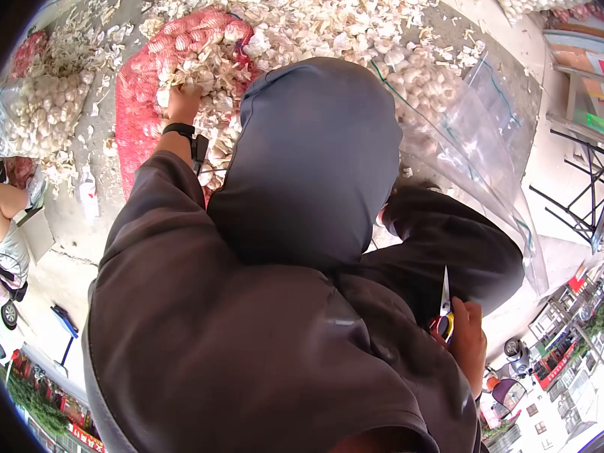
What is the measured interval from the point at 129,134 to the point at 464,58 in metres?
1.037

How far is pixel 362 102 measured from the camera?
0.516 feet

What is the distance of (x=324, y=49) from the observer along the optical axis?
0.454m

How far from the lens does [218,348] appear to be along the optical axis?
114mm

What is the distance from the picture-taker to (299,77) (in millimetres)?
163

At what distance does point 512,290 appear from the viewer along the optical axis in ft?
0.948

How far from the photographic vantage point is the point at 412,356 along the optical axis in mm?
196

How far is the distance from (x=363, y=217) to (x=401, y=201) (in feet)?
1.609

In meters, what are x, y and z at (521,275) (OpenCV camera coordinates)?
(0.403, 0.093, 0.279)

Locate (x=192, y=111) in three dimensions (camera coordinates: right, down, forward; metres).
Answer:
(-0.231, -0.235, 0.400)

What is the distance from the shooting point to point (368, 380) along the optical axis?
0.417ft

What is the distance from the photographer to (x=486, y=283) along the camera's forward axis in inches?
11.53

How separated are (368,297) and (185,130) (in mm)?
404

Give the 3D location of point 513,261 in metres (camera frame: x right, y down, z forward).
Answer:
(0.369, 0.063, 0.277)

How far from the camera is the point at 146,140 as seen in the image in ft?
1.632
